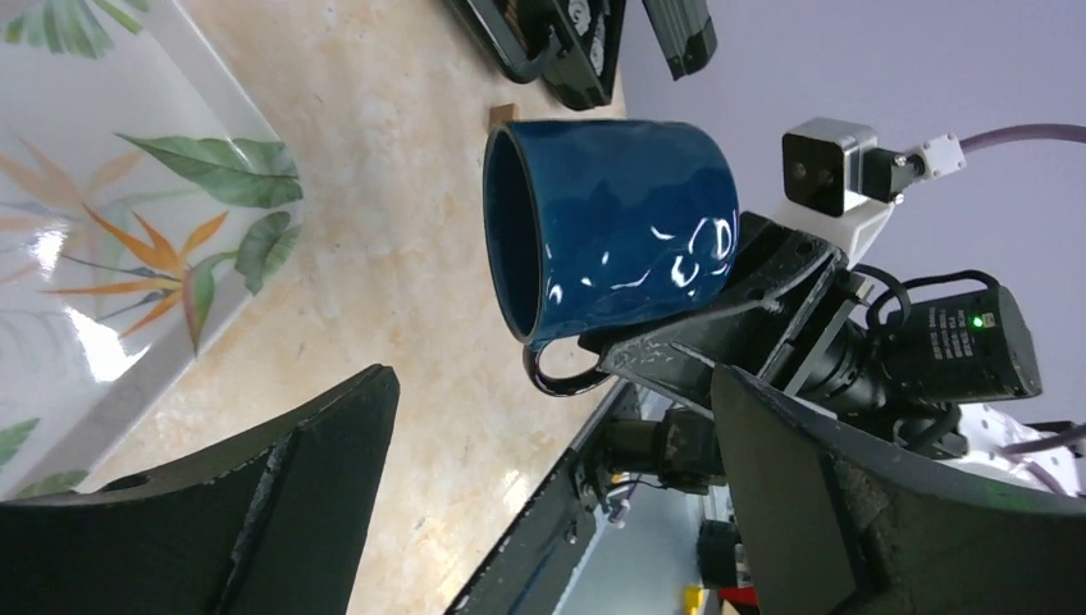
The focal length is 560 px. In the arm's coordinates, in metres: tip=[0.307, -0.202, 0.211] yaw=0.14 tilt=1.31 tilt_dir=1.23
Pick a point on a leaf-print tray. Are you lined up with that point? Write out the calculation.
Leaf-print tray: at (153, 191)
Going straight down, the gripper lands at: (172, 385)
Gap right in the image: about -0.021 m
Gap up in the image: about 0.082 m
Image right, in the arm's axes = (cos(yaw), sin(yaw)) = (cos(0.14), sin(0.14)) = (0.990, 0.140)
Image up, in the arm's axes = (-sin(yaw), cos(yaw)) = (-0.140, 0.990)
Move = gap right * image right + gap up * image up = -0.021 * (0.990, 0.140) + 0.082 * (-0.140, 0.990) = (-0.032, 0.078) m
New position = tip + move = (0.307, -0.202) + (-0.032, 0.078) = (0.275, -0.124) m
Distance to move = sqrt((-0.032)^2 + 0.078^2) = 0.084 m
Lined up (within 0.02 m)? 0.084 >= 0.02, so no
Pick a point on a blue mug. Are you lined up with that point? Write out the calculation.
Blue mug: at (608, 191)
Going straight down, the gripper lands at: (172, 385)
Gap right in the image: about 0.043 m
Gap up in the image: about 0.067 m
Image right, in the arm's axes = (cos(yaw), sin(yaw)) = (cos(0.14), sin(0.14)) = (0.990, 0.140)
Image up, in the arm's axes = (-sin(yaw), cos(yaw)) = (-0.140, 0.990)
Move = gap right * image right + gap up * image up = 0.043 * (0.990, 0.140) + 0.067 * (-0.140, 0.990) = (0.033, 0.072) m
New position = tip + move = (0.307, -0.202) + (0.033, 0.072) = (0.340, -0.130) m
Distance to move = sqrt(0.033^2 + 0.072^2) = 0.079 m
Lined up (within 0.02 m)? 0.079 >= 0.02, so no
